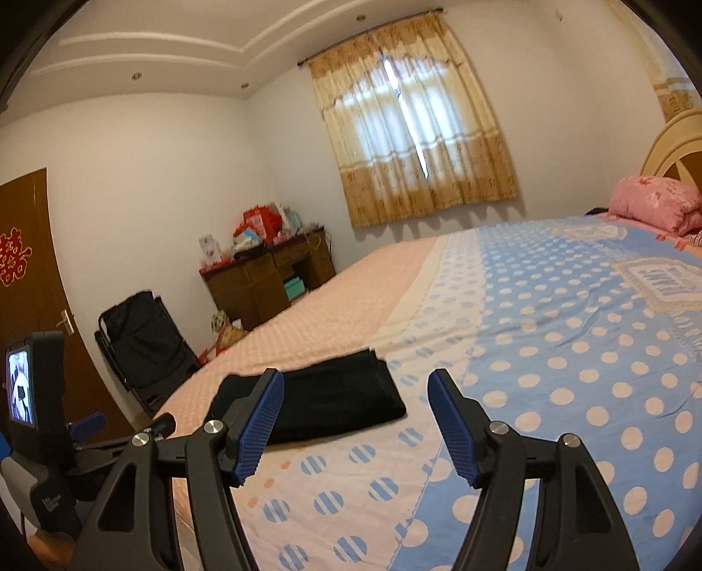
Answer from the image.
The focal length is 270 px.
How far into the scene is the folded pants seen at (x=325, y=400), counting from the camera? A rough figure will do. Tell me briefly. Looks like 0.3m.
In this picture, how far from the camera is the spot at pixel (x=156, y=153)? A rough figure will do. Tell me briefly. Estimated at 1.5m.
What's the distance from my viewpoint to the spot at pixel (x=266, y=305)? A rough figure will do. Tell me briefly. Depth: 1.9m.
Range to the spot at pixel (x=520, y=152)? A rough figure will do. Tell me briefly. It's about 1.6m away.
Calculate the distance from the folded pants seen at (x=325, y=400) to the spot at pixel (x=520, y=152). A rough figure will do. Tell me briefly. It comes to 2.3m.
